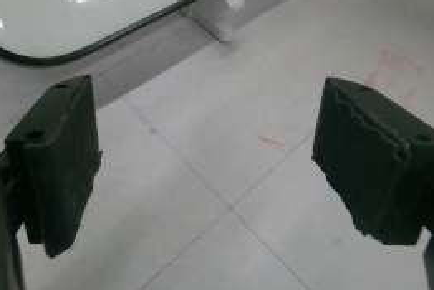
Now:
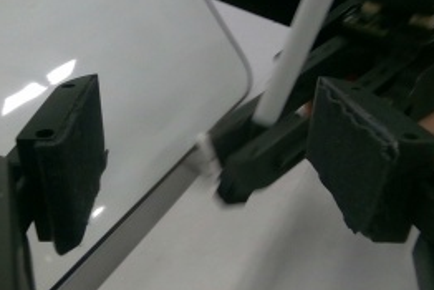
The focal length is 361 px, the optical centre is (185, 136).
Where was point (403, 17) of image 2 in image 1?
out of view
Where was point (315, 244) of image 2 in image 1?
out of view
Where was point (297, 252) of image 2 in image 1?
out of view
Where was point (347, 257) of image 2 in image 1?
out of view
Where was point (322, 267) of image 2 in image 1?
out of view
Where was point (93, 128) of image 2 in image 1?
on the gripper
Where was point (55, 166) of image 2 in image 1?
on the gripper
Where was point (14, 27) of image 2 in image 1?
out of view
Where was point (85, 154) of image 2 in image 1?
on the gripper
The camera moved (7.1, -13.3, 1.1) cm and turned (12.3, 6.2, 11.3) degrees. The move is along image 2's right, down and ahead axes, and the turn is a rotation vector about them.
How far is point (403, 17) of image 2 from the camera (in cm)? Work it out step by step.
Match in image 1: out of view, so can't triangulate
Estimated depth ~ 17.2 cm
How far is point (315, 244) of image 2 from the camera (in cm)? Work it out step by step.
Match in image 1: out of view, so can't triangulate
Estimated depth ~ 27.3 cm
